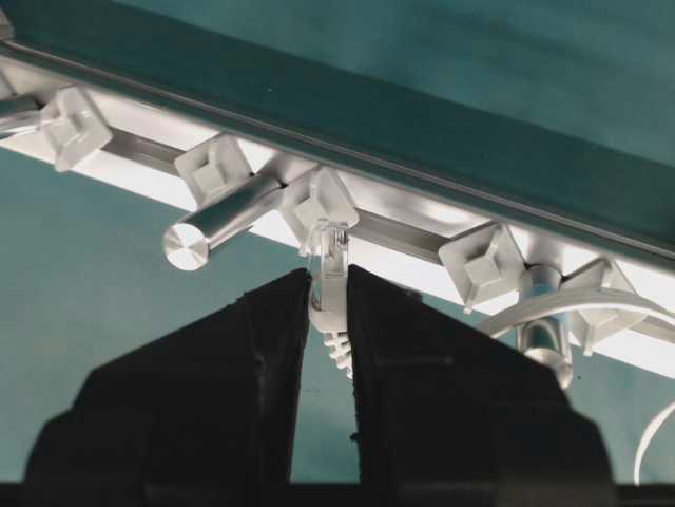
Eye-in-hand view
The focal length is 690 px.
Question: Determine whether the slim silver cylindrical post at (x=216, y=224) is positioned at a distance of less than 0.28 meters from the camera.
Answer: yes

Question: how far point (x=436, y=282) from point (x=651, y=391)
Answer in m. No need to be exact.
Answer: I get 0.09 meters.

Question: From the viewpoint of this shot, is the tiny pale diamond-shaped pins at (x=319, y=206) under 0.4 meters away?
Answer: yes

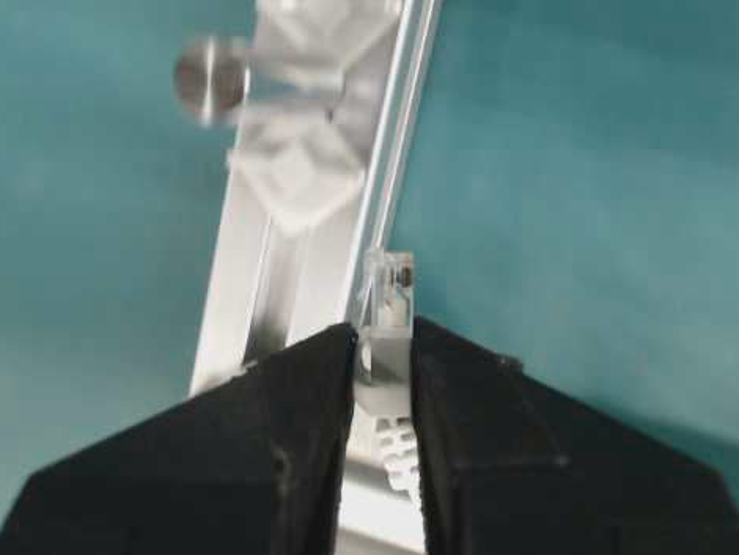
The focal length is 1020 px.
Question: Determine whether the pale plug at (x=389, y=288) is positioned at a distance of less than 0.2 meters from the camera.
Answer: yes

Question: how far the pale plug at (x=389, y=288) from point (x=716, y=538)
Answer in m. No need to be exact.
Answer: I get 0.07 meters.

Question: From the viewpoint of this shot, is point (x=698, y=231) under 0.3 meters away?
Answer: yes

